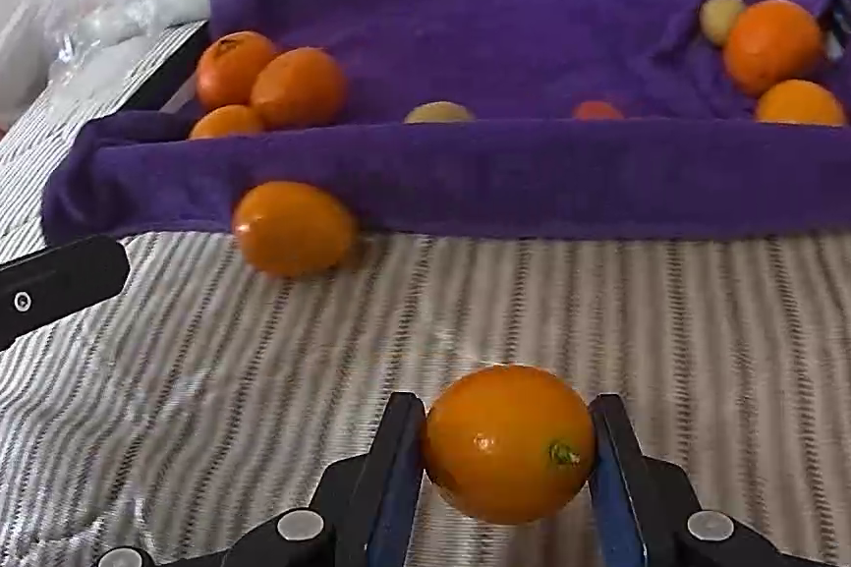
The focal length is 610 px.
| the orange at [507, 444] width estimate (cm) | 3.2 |
| the orange at [507, 444] distance to camera (cm) | 10.1 |
| distance from camera to the purple towel at [533, 10] (cm) | 29.4 |
